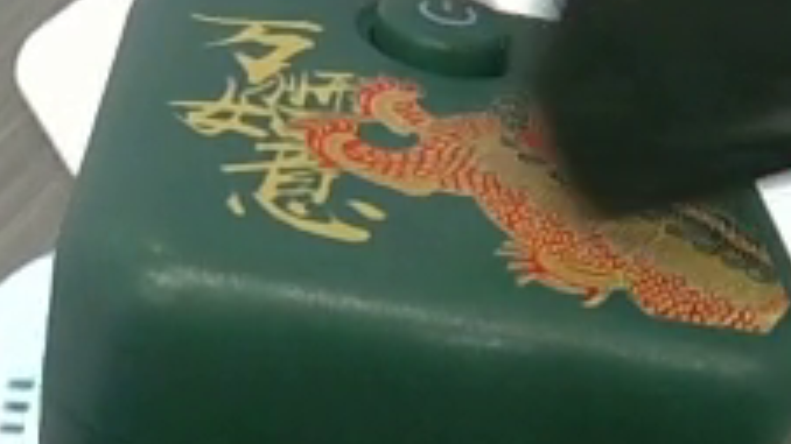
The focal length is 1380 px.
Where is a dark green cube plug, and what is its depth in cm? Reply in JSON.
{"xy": [407, 438], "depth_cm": 9.5}
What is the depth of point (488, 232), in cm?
9.9
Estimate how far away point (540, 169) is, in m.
0.108
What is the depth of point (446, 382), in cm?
9.3
